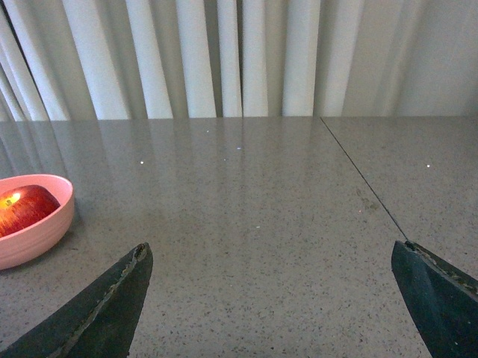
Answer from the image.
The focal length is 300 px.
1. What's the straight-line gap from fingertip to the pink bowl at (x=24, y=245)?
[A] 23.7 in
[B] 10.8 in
[B]
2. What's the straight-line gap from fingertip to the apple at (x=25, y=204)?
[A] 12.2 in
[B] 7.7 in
[A]
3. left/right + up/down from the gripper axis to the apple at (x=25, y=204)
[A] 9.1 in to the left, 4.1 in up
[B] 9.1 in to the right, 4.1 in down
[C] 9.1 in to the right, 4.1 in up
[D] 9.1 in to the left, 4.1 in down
[D]
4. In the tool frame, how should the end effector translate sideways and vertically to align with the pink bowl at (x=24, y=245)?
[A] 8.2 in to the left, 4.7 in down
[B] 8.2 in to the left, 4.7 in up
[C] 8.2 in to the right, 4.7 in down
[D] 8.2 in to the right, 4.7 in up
[A]
